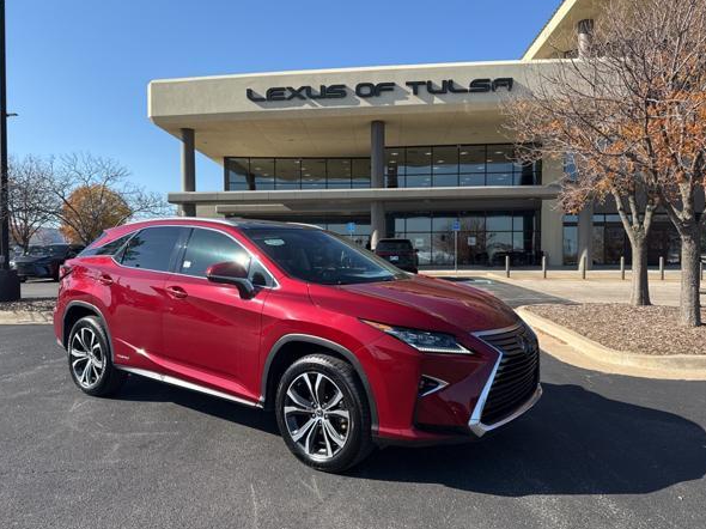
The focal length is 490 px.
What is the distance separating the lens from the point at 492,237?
31820 millimetres

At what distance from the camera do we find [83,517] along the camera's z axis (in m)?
2.86

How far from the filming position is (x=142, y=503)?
301cm

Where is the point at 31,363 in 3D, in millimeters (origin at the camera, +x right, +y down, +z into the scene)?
(-4219, 1297, 6511)

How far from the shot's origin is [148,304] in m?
4.32

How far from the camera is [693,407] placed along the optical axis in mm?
4738

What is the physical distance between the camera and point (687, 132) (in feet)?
23.1

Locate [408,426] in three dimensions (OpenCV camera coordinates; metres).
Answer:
(0.34, 1.00, 3.01)

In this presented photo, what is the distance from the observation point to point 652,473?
337 cm

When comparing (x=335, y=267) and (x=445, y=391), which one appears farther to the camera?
(x=335, y=267)

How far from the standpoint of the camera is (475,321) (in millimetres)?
3282

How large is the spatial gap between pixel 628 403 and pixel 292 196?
2373 cm

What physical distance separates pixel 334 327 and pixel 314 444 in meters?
0.88

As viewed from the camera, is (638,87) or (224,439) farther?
(638,87)

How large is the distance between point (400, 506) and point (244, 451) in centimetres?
133

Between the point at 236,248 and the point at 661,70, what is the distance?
6556mm

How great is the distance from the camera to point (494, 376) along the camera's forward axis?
3103mm

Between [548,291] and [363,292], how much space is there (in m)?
14.1

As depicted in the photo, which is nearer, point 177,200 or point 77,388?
point 77,388

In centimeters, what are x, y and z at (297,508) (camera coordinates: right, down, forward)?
(-33, 146, 295)

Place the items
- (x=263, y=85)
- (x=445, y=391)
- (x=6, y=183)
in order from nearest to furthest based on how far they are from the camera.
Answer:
(x=445, y=391) → (x=6, y=183) → (x=263, y=85)

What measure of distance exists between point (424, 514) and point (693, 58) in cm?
727

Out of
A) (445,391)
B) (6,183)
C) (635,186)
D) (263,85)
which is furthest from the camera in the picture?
(263,85)
